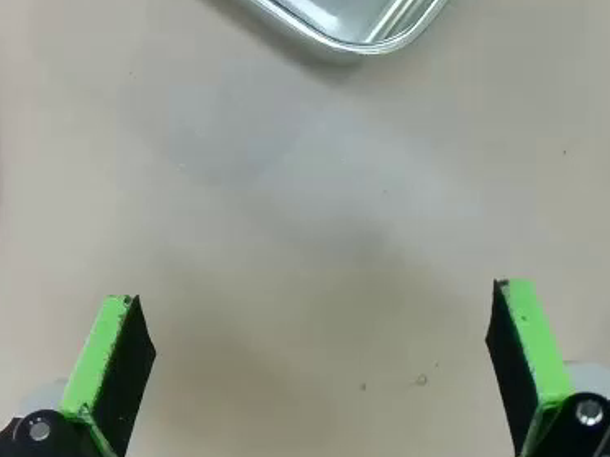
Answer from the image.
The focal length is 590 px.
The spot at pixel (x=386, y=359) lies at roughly 248 mm from the camera.
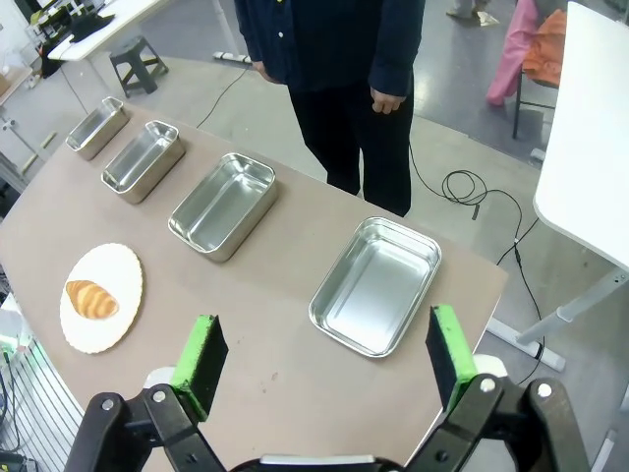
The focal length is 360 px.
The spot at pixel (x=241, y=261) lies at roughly 575 mm from the camera.
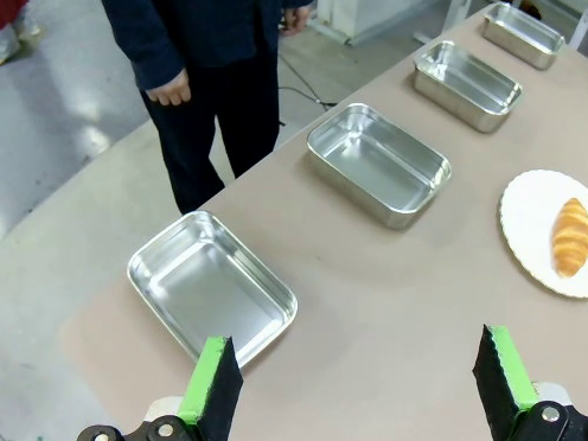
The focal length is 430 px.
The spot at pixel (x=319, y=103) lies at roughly 1976 mm from the camera.
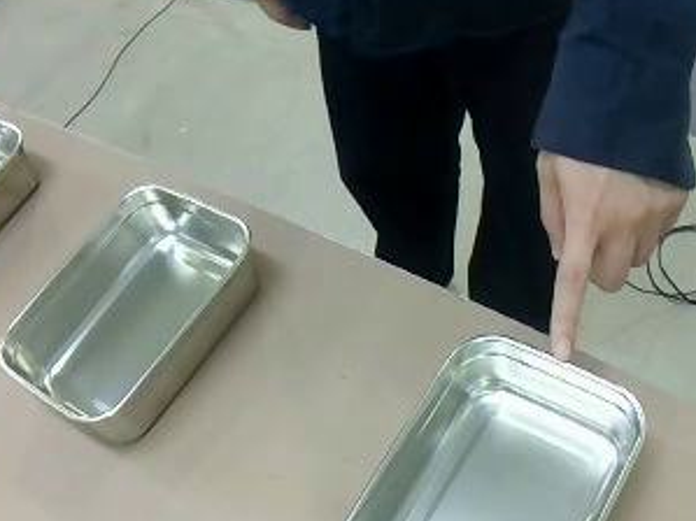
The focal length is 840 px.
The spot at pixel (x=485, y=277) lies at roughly 1289 mm from the camera.
